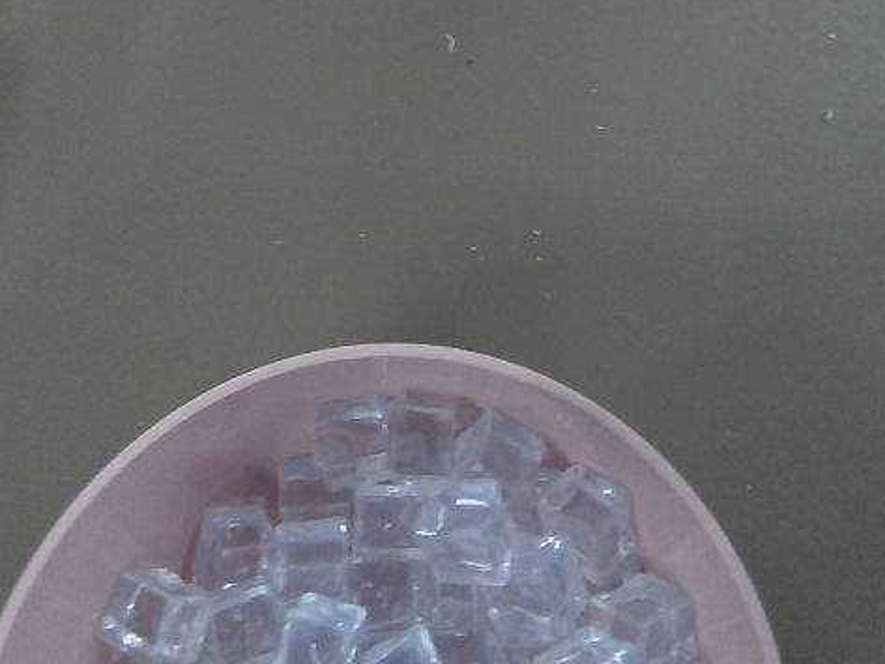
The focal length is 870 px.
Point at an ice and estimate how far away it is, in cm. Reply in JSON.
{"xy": [154, 621], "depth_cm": 25.7}
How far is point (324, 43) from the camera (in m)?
0.351
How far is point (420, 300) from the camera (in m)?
0.329
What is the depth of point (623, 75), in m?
0.351
